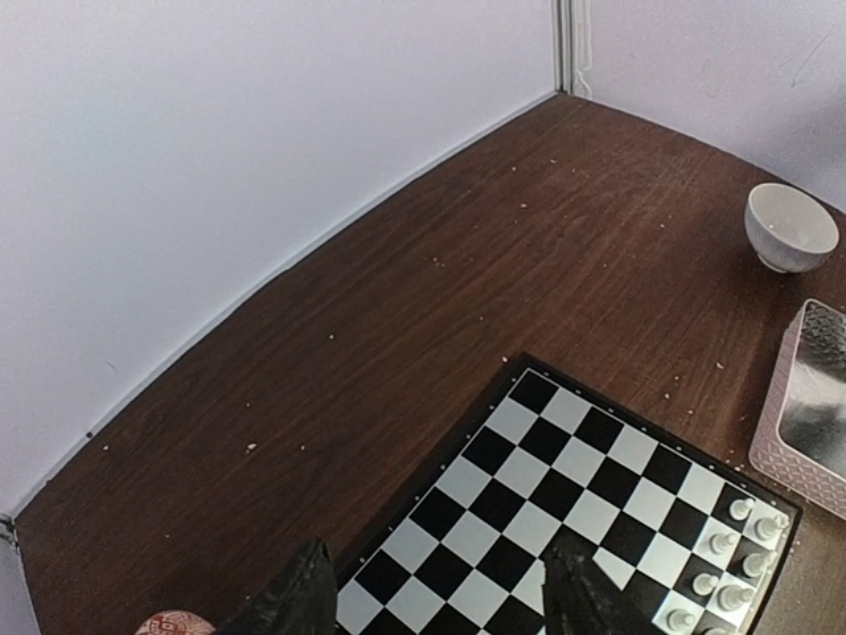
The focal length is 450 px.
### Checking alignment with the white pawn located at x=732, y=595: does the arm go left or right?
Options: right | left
right

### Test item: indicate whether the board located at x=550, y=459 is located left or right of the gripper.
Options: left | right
right

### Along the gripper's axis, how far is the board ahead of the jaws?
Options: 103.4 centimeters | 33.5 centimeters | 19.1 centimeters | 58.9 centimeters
19.1 centimeters

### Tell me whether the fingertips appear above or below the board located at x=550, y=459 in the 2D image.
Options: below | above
below

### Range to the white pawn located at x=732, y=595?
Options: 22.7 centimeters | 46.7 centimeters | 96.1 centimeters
22.7 centimeters

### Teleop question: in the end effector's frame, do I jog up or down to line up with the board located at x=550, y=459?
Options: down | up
down

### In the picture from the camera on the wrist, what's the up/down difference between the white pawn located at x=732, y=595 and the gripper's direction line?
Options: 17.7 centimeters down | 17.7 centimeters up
17.7 centimeters down

